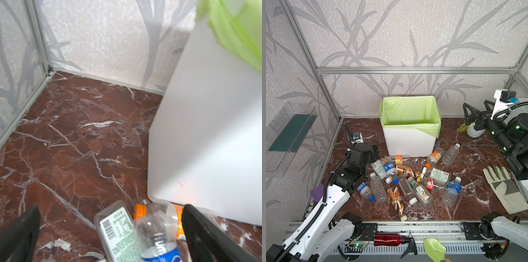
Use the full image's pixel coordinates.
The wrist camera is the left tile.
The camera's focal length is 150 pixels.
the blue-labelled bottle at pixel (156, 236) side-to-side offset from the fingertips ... right 3 inches
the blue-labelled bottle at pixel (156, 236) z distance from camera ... 9 inches
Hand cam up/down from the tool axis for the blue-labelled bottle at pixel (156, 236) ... down
